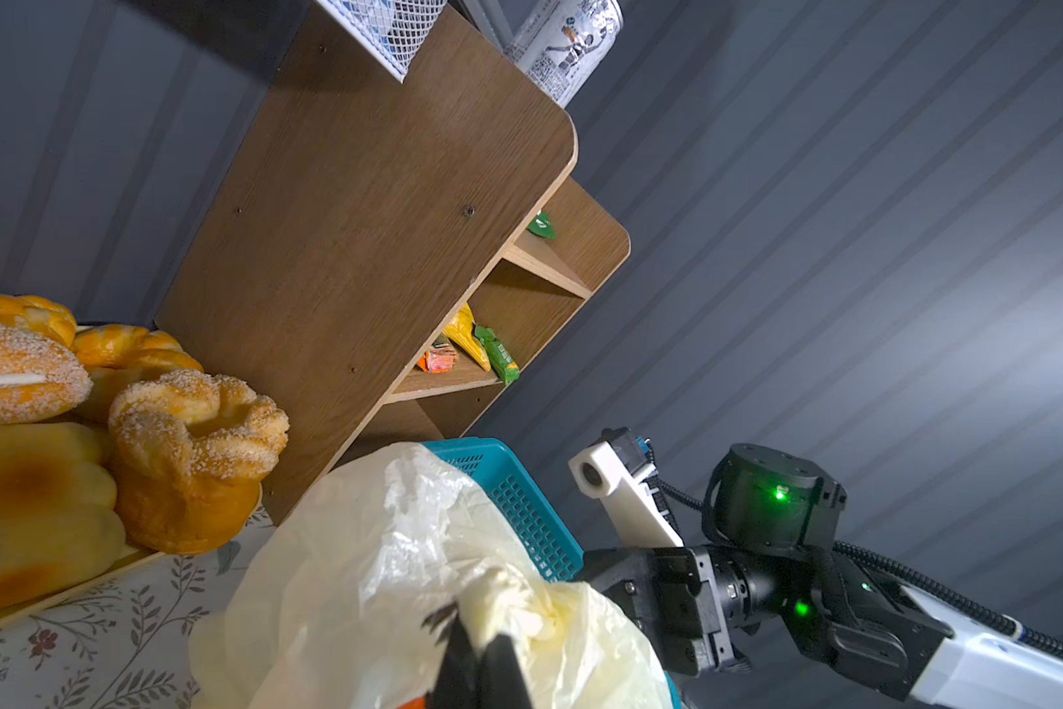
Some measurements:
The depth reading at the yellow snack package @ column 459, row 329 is 52.6 centimetres.
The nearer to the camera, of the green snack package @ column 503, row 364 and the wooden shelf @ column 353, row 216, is the wooden shelf.
